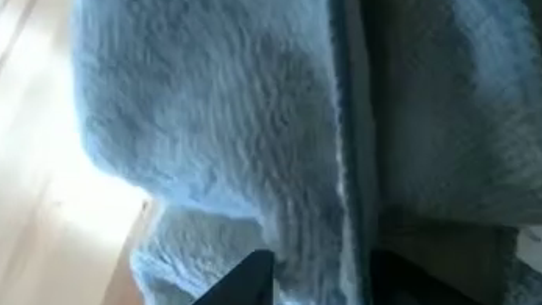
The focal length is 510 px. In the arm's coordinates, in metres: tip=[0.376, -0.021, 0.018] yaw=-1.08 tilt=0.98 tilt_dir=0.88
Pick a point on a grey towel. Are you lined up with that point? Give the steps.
Grey towel: pixel (350, 238)
Going straight down, the gripper lands at: (329, 276)
Gap right in the picture ≈ 0.011 m
Gap up in the picture ≈ 0.001 m
Picture right, in the arm's axes = (cos(yaw), sin(yaw)) = (cos(-1.08), sin(-1.08)) = (0.471, -0.882)
Picture up, in the arm's axes = (-sin(yaw), cos(yaw)) = (0.882, 0.471)
Move = gap right × picture right + gap up × picture up = 0.011 × (0.471, -0.882) + 0.001 × (0.882, 0.471) = (0.006, -0.009) m
Goal = tip + move = (0.376, -0.021) + (0.006, -0.009) = (0.382, -0.030) m
Length of the move = √(0.006² + (-0.009)²) = 0.011 m
Lined up (within 0.02 m)? 0.011 < 0.02, so yes
